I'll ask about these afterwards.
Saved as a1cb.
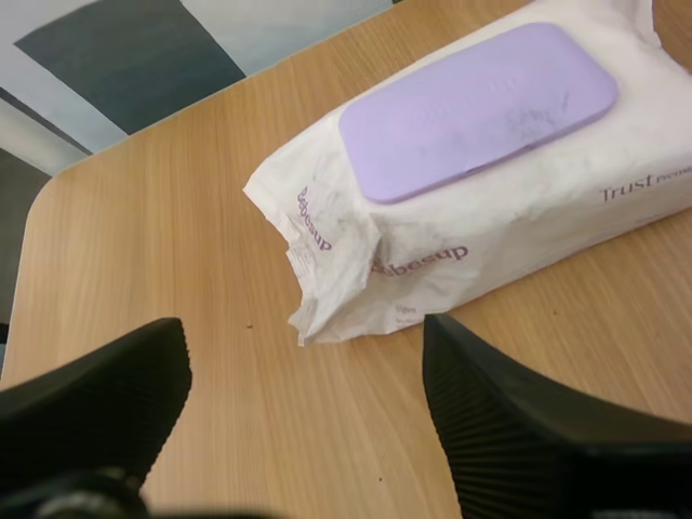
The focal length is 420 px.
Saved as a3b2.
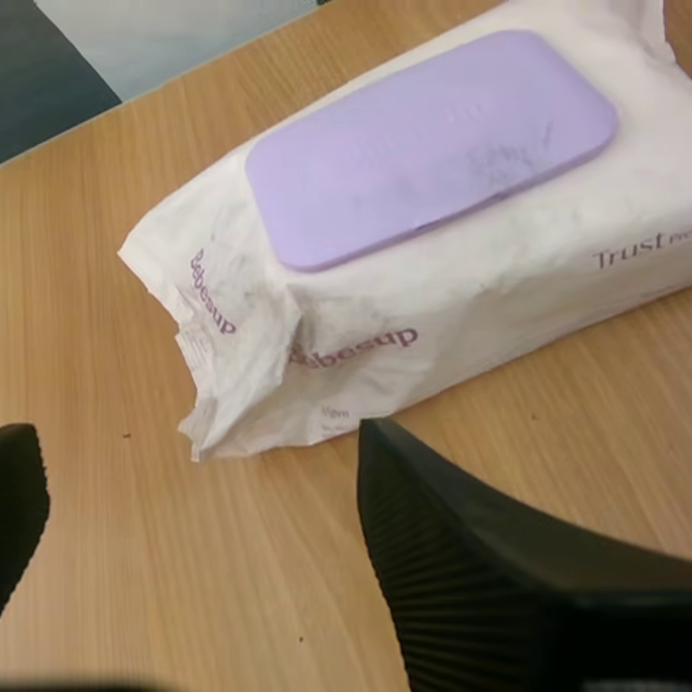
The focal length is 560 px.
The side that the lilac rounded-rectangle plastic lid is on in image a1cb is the right.
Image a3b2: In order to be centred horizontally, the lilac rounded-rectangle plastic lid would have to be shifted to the left.
